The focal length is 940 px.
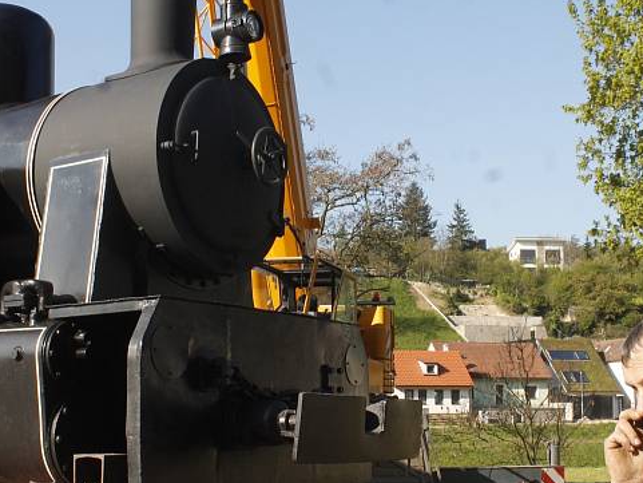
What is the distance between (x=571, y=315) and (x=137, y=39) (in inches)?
2580

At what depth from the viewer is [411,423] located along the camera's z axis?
5167 millimetres

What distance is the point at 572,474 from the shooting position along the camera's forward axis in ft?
70.7

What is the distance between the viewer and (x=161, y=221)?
4.80 meters

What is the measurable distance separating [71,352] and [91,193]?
0.92m

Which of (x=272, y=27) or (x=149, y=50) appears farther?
(x=272, y=27)

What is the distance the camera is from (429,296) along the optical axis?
69114 mm

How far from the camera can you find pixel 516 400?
2038 centimetres

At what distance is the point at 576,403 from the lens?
4753 cm

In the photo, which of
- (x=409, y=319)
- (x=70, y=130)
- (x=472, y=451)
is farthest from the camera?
(x=409, y=319)

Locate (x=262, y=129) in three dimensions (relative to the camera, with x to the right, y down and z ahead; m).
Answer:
(-0.34, -0.65, 5.54)

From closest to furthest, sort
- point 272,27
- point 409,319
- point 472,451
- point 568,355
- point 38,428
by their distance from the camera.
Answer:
point 38,428 → point 272,27 → point 472,451 → point 568,355 → point 409,319

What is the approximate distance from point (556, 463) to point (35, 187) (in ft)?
31.5

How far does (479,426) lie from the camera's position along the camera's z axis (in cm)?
2334

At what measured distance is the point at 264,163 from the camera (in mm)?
5453

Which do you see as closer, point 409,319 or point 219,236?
point 219,236

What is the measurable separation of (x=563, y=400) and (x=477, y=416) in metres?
15.6

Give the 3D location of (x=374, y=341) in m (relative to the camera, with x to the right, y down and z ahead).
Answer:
(0.54, 1.01, 9.46)

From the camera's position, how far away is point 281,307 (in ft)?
23.1

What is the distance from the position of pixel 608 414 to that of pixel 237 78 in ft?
156

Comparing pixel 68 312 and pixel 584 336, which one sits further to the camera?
pixel 584 336

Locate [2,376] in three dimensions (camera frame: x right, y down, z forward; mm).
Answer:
(-1453, 614, 4257)

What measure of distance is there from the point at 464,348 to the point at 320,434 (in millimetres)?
46081
